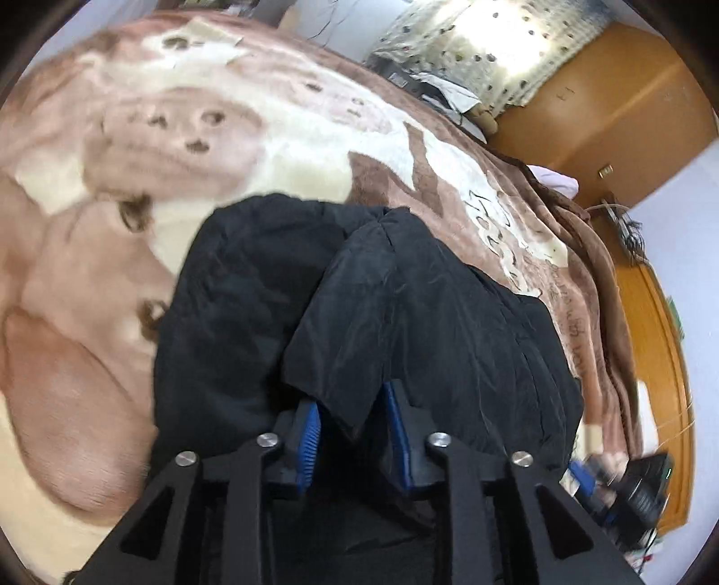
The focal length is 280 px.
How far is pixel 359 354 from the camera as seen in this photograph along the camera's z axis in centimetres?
13.0

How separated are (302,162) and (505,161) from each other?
3.345 feet

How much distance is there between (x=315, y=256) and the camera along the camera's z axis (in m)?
0.158

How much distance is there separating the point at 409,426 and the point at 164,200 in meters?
0.260

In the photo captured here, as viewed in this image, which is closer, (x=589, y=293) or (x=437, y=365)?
(x=437, y=365)

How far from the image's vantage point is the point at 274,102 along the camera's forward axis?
33.5 centimetres

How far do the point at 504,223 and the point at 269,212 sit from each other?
624mm

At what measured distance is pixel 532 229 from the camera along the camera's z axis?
726mm

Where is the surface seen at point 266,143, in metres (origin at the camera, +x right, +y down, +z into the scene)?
(-0.111, -0.212, 0.283)

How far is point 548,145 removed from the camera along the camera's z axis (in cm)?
87.2

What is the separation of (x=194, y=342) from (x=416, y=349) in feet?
0.396

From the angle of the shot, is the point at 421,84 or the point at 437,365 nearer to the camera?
the point at 437,365

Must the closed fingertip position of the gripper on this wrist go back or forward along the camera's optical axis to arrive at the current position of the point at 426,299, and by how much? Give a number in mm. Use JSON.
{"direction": "forward", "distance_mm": 41}

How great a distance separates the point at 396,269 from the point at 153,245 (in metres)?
0.195

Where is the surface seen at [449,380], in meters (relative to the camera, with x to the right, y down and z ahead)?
(0.056, 0.040, 0.158)

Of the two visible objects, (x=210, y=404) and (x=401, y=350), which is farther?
(x=401, y=350)

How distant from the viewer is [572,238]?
66.7 centimetres

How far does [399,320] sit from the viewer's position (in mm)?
157

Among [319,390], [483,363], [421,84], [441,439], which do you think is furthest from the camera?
[421,84]

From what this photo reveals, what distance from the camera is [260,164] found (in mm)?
264

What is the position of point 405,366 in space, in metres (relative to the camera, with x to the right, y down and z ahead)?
(0.027, 0.029, 0.149)

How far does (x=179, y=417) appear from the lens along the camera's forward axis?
111 millimetres

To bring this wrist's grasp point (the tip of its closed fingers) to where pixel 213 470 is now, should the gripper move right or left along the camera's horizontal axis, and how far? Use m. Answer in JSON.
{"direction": "left", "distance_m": 0.041}

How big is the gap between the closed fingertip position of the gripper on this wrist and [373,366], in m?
0.013

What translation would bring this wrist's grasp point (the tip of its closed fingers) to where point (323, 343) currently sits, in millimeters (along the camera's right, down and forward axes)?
(-14, -22, -8)

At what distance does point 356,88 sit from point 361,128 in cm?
26.6

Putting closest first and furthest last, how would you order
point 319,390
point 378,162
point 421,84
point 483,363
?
point 319,390
point 483,363
point 378,162
point 421,84
